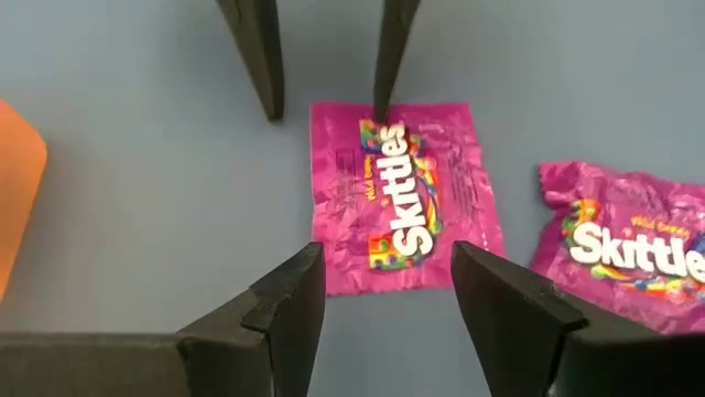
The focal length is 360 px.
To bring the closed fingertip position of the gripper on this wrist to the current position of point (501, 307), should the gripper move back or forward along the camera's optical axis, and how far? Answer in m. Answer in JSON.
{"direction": "back", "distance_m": 0.033}

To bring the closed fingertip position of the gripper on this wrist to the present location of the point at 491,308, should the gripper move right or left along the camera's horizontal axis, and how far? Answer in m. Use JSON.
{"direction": "right", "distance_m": 0.021}

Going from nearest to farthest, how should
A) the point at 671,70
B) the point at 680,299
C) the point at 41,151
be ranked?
the point at 680,299 → the point at 41,151 → the point at 671,70

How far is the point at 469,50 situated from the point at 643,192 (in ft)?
0.32

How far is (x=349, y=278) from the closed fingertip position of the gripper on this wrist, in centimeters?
2.6

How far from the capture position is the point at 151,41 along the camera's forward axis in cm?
18.0

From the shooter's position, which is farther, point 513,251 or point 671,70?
point 671,70

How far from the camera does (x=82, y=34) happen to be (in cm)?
18.2

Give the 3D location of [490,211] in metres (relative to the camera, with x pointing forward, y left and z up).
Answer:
(0.141, -0.054, -0.004)

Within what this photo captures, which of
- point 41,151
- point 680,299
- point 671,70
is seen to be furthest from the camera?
point 671,70

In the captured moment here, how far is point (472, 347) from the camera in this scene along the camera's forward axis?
0.12m

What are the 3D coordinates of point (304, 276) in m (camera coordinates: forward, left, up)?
(0.080, 0.011, -0.017)

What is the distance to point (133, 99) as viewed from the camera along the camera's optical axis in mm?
166

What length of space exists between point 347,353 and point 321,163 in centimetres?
7.4

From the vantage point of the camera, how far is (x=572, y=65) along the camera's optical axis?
17.1cm

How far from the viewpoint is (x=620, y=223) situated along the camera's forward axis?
0.13 m

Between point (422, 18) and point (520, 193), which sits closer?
point (520, 193)

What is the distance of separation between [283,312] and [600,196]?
5.05 inches

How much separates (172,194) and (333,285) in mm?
77

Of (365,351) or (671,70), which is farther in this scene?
(671,70)

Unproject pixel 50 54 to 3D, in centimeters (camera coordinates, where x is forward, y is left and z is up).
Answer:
(17.7, 15.3, 7.4)

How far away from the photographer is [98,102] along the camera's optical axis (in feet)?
0.54

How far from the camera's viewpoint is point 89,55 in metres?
0.18

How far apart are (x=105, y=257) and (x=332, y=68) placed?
0.13 metres

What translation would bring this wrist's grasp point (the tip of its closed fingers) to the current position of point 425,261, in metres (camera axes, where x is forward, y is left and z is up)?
(0.023, -0.016, -0.003)

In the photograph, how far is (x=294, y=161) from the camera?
0.499ft

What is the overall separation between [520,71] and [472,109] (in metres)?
0.04
